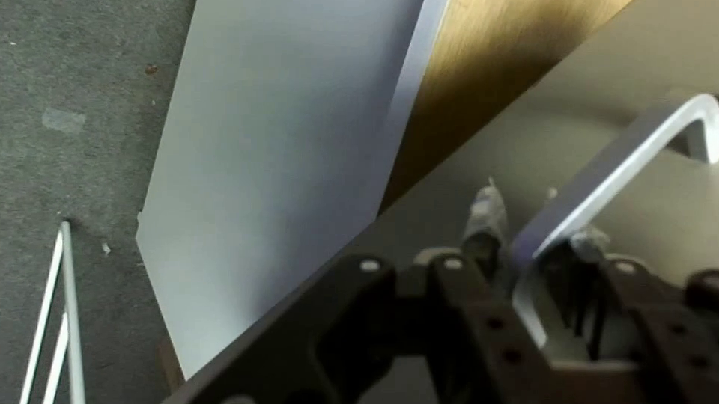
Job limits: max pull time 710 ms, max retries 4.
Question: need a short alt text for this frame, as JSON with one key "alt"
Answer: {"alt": "Wrist camera view of a dark gripper at a metal handle on a grey panel"}

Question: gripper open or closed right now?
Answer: Partly open, fingers either side of a bar

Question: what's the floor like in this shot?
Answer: It's a grey, carpet-like floor with a few bits of debris on it.

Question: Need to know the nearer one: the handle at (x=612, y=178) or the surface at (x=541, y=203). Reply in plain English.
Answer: the handle at (x=612, y=178)

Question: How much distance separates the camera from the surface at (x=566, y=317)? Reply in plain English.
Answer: Maybe 13.9 cm.

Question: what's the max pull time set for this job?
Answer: 710 ms

